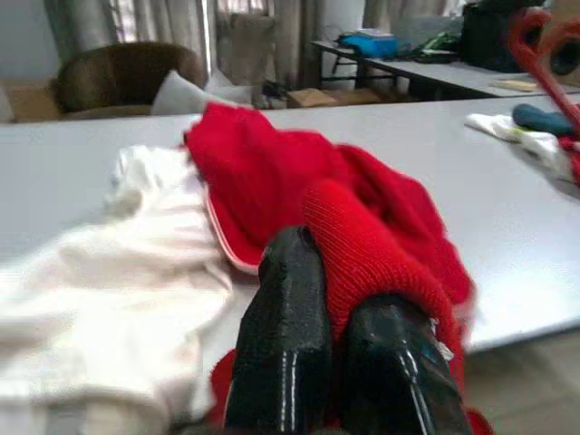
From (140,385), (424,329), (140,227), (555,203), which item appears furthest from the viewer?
(555,203)

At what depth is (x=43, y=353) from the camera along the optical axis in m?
0.212

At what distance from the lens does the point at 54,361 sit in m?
0.208

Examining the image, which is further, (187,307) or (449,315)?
(187,307)

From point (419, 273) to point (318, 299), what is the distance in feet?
0.059

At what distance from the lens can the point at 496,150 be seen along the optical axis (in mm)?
641

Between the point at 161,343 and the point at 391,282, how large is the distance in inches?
8.15

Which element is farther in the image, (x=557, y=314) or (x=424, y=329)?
(x=557, y=314)

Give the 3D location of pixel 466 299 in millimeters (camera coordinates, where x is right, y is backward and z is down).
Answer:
(115, -247, 53)

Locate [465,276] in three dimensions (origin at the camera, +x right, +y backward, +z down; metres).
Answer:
(0.121, -0.261, 0.040)

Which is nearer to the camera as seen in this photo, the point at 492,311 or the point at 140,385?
the point at 140,385

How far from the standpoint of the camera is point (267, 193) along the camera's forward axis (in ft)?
1.062

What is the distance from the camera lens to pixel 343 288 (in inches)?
2.44

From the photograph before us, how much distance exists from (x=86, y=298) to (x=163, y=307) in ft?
0.161

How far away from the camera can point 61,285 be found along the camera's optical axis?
246 millimetres

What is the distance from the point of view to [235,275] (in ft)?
1.031

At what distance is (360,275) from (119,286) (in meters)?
0.244

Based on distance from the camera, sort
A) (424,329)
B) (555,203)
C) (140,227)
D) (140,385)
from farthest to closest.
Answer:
1. (555,203)
2. (140,227)
3. (140,385)
4. (424,329)

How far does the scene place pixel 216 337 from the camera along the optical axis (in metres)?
0.260

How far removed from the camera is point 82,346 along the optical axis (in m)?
0.215

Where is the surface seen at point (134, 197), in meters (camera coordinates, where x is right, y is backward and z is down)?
(-0.142, -0.336, -0.020)

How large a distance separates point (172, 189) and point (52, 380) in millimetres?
184
